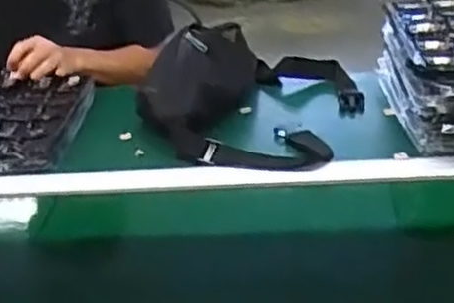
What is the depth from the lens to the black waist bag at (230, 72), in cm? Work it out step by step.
Edges: (136, 97), (364, 97)
Physical size parallel to the image plane ~ 33.1 cm
Size in the image = 364 - 136 = 228 px
Focal length ~ 690 px
Distance from the camera = focal length * physical size / size in the image = 690 * 33.1 / 228 = 100.2 cm
